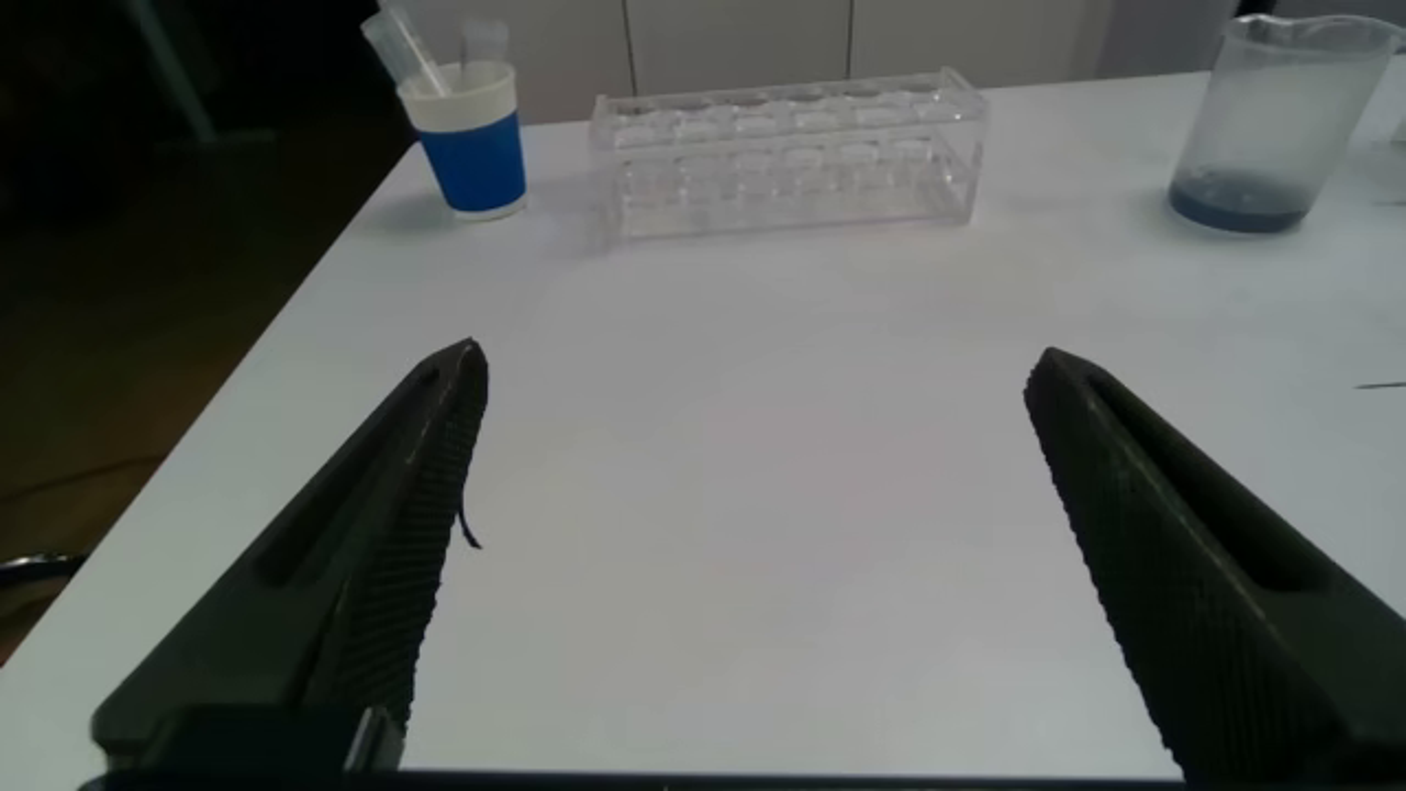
real length of the cup located at (466, 121) (inches):
4
